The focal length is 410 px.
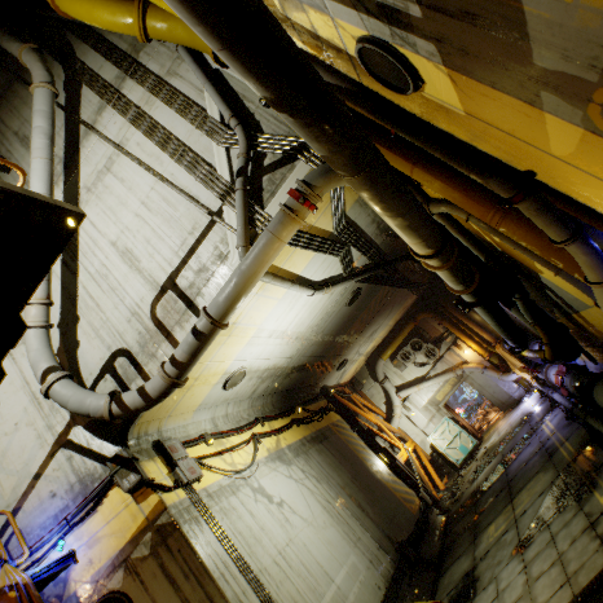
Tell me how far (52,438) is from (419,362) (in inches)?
766

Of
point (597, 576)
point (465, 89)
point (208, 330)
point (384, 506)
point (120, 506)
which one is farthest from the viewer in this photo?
point (384, 506)

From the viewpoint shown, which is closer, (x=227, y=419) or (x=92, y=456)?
(x=92, y=456)

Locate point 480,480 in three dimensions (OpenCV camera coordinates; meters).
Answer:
(6.66, 6.59, 16.38)

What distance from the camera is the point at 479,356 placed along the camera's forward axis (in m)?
22.8

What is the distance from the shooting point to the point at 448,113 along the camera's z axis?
14.3ft

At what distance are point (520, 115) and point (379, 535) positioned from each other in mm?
13119

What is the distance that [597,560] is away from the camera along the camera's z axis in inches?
252

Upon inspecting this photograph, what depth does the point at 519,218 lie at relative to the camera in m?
5.75

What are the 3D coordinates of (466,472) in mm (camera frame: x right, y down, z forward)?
(7495, 7705, 19974)

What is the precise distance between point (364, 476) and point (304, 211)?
1189 cm

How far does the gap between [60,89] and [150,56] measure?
3453 millimetres

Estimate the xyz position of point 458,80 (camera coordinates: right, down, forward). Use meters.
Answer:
(1.42, -2.01, 3.63)

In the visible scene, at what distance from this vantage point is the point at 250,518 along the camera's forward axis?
10.1m

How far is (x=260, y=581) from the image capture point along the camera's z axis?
8779 millimetres

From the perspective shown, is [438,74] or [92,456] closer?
[438,74]

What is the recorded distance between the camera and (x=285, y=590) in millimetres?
9079

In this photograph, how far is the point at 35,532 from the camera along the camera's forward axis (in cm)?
839

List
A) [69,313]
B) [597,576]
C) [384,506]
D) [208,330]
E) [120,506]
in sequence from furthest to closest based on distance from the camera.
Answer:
1. [384,506]
2. [69,313]
3. [120,506]
4. [208,330]
5. [597,576]

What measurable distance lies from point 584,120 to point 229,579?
916 centimetres

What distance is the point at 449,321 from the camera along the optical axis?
2332 cm

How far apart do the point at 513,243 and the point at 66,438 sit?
32.0 ft

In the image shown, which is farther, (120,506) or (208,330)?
(120,506)
